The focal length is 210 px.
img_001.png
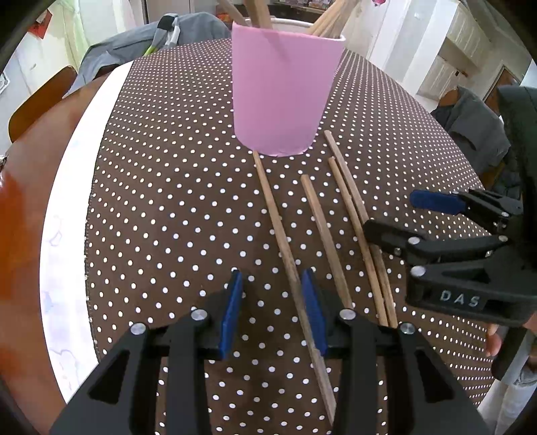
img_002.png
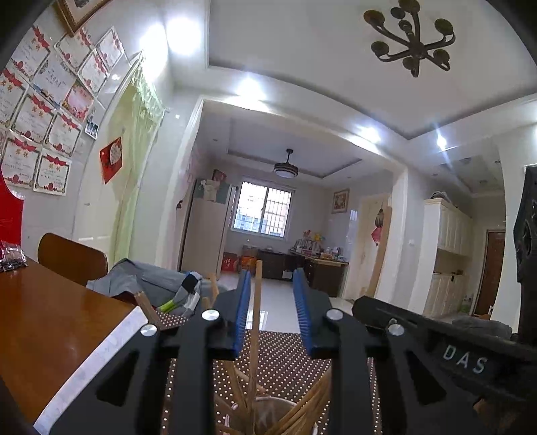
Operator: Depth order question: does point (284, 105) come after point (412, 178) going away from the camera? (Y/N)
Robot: N
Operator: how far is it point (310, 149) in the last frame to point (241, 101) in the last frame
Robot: about 1731 mm
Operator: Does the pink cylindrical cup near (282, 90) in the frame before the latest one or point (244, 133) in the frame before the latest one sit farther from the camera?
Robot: point (244, 133) in the frame before the latest one
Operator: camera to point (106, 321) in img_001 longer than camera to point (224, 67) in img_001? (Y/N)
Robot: N
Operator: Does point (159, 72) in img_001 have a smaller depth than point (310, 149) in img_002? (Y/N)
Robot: Y
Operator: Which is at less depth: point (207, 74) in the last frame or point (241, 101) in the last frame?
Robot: point (207, 74) in the last frame
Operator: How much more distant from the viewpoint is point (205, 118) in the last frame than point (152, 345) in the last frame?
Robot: about 2694 mm
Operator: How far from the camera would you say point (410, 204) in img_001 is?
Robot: about 160 mm
